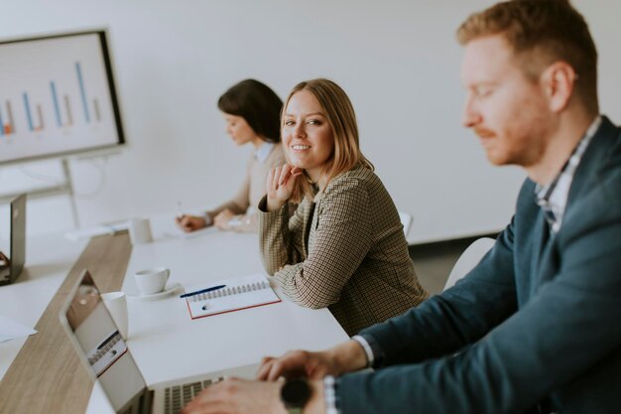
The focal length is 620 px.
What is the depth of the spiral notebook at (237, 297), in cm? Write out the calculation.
Opposite edges: (186, 305), (272, 287)
Actual span: about 23.9 cm
Span in pixels = sqrt((272 - 186)^2 + (305 - 287)^2) = 88 px
Depth = focal length * actual span / span in pixels = 620 * 23.9 / 88 = 168.4 cm
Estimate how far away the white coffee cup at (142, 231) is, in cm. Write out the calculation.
Opposite edges: (141, 217), (141, 244)
Actual span: about 10.8 cm
Span in pixels = 244 - 217 = 27 px
Depth = focal length * actual span / span in pixels = 620 * 10.8 / 27 = 248.0 cm
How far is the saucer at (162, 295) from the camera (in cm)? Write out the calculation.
Opposite edges: (129, 299), (181, 285)
Actual span: about 15.4 cm
Span in pixels = sqrt((181 - 129)^2 + (299 - 285)^2) = 54 px
Depth = focal length * actual span / span in pixels = 620 * 15.4 / 54 = 176.8 cm
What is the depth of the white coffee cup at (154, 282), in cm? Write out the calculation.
Opposite edges: (134, 276), (169, 276)
Actual span: about 9.9 cm
Span in pixels = 169 - 134 = 35 px
Depth = focal length * actual span / span in pixels = 620 * 9.9 / 35 = 175.4 cm
